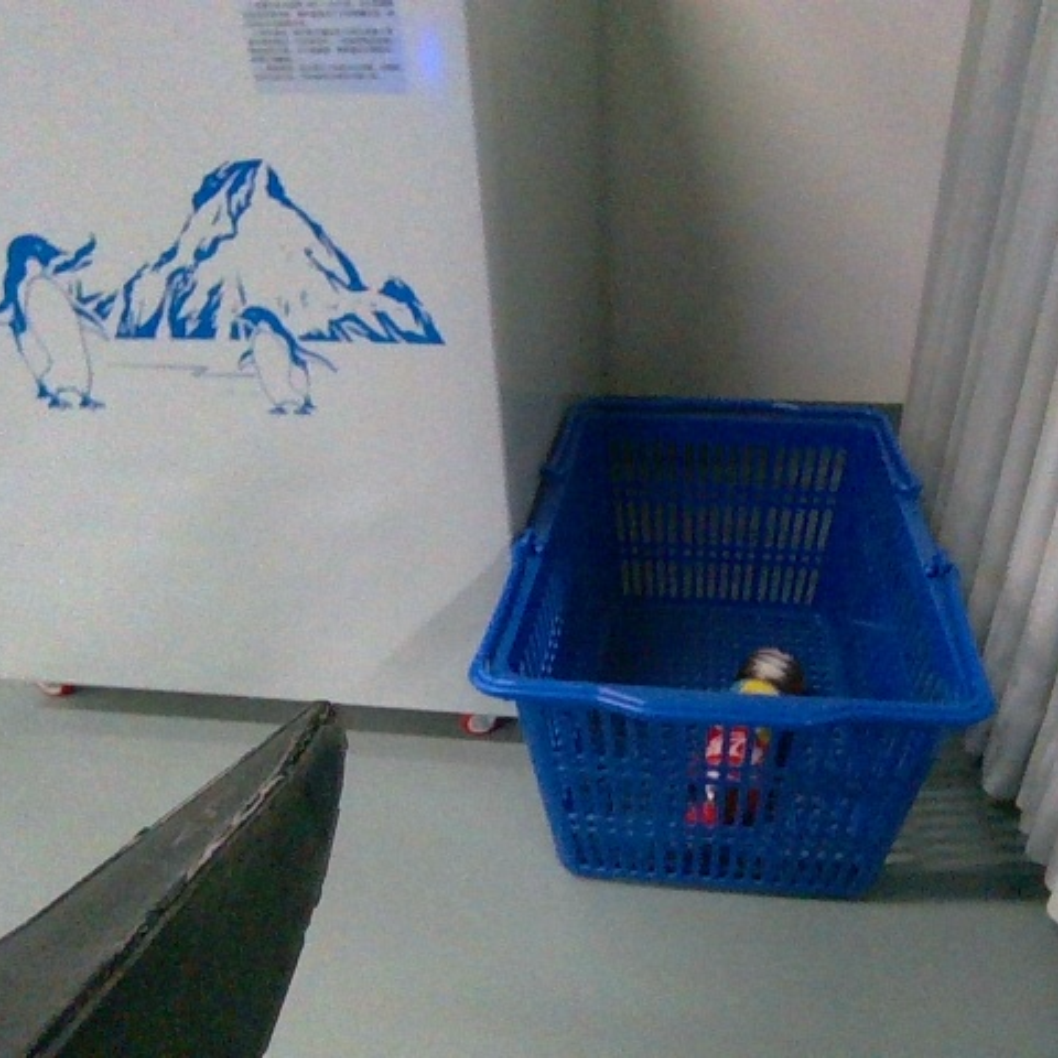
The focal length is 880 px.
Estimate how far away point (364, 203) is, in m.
0.574
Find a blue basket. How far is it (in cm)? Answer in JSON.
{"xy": [704, 530], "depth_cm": 97.4}
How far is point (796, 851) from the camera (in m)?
0.685
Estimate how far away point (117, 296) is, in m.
0.619
